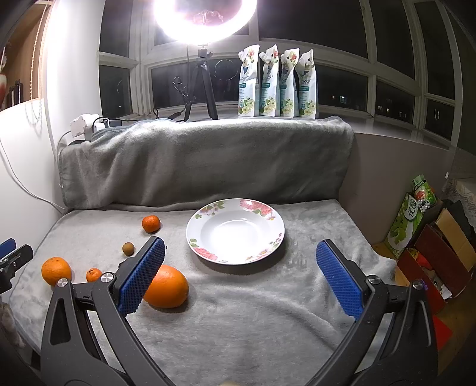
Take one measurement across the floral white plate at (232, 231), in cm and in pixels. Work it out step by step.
True size ≈ 17.6 cm
Edges: (186, 231), (284, 231)
Size in pixels = 284 - 186 = 98 px
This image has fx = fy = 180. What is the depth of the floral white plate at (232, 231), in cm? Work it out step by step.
Distance = focal length × true size / size in pixels = 180 × 17.6 / 98 = 32.3 cm
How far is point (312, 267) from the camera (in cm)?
26.3
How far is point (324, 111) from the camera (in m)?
1.040
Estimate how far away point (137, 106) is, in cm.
93.8
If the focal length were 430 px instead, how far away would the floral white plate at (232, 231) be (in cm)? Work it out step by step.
Distance = focal length × true size / size in pixels = 430 × 17.6 / 98 = 77.2 cm
